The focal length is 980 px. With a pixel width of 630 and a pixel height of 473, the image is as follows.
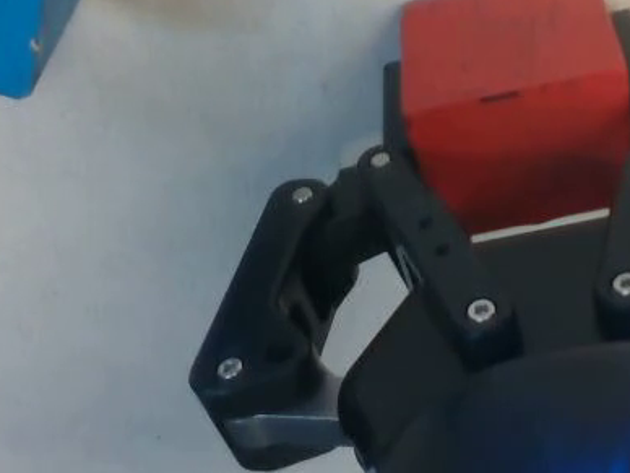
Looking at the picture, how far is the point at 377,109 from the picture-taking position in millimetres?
276

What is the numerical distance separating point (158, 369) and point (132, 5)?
146 mm

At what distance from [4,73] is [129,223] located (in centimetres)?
10.1

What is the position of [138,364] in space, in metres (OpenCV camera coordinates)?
(-0.062, 0.045, 0.358)

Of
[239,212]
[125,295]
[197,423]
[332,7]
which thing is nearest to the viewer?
[332,7]

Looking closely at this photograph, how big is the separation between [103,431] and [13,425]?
3.3 centimetres

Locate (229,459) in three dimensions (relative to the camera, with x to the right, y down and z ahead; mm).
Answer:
(-33, 87, 393)

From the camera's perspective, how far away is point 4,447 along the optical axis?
0.398m

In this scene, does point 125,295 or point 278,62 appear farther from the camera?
point 125,295

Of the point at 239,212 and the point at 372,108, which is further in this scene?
the point at 239,212

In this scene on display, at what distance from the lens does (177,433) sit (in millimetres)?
384

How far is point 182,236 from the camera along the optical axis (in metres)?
0.315

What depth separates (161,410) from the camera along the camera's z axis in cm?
37.6

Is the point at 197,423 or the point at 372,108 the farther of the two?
the point at 197,423

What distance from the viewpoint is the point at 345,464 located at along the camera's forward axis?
1.281ft

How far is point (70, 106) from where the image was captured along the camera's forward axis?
28.4 cm

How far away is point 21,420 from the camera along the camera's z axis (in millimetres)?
385

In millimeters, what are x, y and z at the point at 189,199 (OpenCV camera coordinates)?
(-38, -11, 304)

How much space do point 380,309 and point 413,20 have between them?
12.0 cm

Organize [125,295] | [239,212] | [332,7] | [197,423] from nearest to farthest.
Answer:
1. [332,7]
2. [239,212]
3. [125,295]
4. [197,423]

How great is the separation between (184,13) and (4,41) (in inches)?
2.37

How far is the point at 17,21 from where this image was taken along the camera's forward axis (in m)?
0.208

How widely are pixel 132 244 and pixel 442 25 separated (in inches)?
5.08
